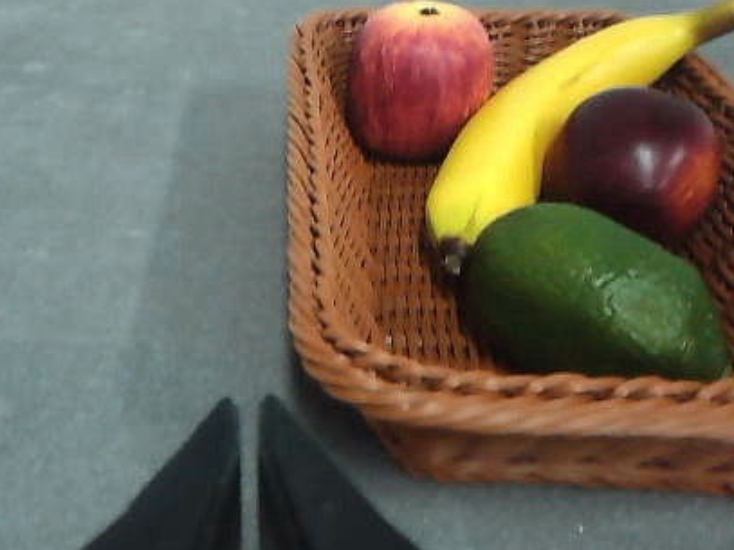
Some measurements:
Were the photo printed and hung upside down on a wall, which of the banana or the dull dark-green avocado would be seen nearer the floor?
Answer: the banana
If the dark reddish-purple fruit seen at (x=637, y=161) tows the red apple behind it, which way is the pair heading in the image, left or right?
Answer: right
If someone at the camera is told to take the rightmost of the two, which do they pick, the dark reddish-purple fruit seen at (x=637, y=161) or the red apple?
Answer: the dark reddish-purple fruit
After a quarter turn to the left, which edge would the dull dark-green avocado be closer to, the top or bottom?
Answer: top
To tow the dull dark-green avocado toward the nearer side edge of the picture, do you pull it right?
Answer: yes
